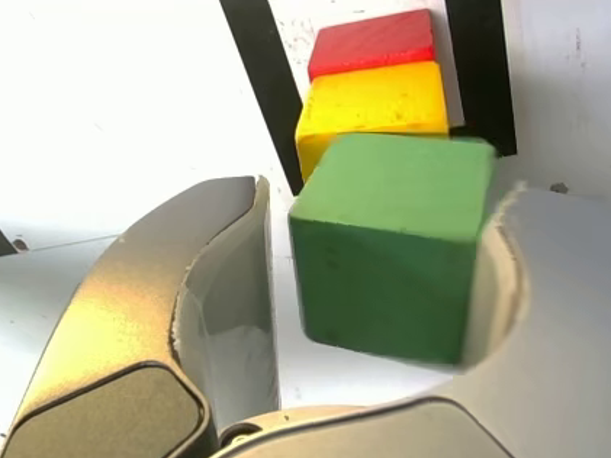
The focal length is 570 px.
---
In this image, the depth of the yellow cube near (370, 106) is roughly 16.4 cm.
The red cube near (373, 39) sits 19.5 cm from the camera.
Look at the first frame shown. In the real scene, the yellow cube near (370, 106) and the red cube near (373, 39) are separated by 4.3 cm, point to point.
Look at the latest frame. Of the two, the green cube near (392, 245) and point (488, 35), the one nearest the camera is the green cube near (392, 245).
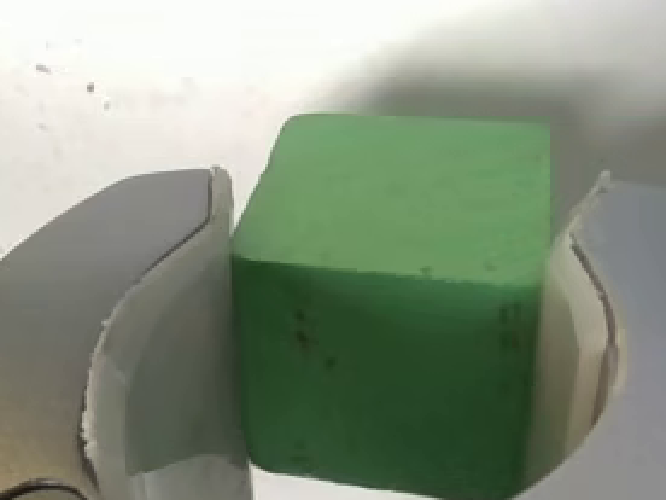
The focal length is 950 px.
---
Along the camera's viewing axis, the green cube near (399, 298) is 11.0 cm out.
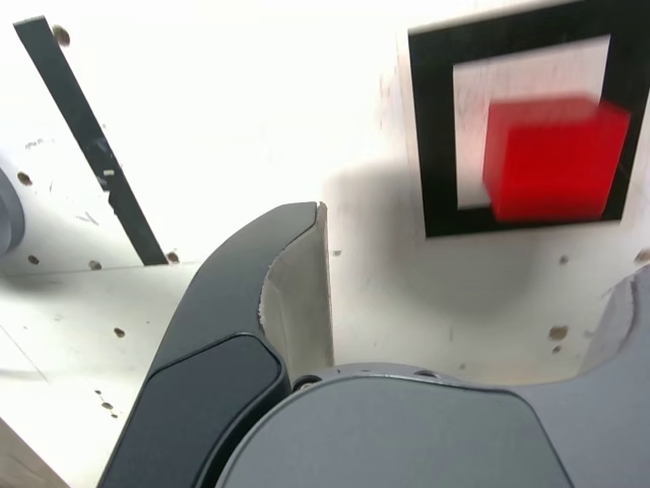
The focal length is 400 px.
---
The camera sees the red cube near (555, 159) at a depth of 15.1 cm.
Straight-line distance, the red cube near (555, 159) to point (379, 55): 8.7 cm.
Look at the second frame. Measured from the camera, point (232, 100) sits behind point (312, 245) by 7.9 cm.
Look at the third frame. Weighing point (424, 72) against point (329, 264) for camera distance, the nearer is point (424, 72).
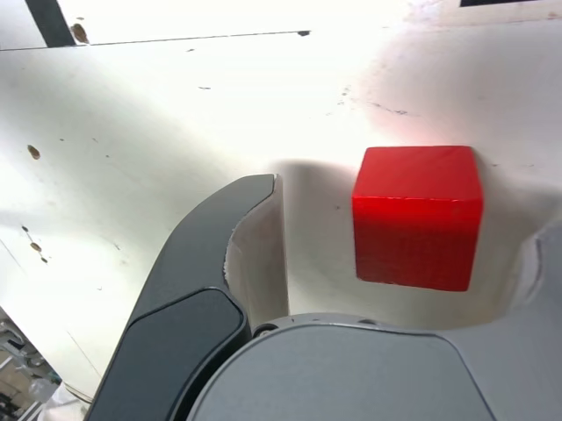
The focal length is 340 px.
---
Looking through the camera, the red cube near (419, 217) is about 10.4 cm away.
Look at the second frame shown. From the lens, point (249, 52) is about 18.7 cm away.
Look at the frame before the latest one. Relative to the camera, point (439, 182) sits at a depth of 20.5 cm.
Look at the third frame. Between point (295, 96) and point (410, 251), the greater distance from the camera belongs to point (410, 251).
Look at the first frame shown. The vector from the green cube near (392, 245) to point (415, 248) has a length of 0.4 cm.
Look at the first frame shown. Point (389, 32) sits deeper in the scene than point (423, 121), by 4.4 cm.
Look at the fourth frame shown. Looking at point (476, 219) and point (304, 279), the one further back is point (304, 279).
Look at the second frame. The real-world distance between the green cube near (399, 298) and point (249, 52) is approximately 9.2 cm.
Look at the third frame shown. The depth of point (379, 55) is 17.8 cm.
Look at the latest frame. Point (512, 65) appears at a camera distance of 11.3 cm.
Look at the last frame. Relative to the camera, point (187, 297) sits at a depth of 7.3 cm.
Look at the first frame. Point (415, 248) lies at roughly 10.6 cm from the camera.
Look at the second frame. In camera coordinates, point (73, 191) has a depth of 21.3 cm.
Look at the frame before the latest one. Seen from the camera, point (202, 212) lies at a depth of 24.1 cm.
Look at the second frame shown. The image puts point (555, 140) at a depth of 18.7 cm.
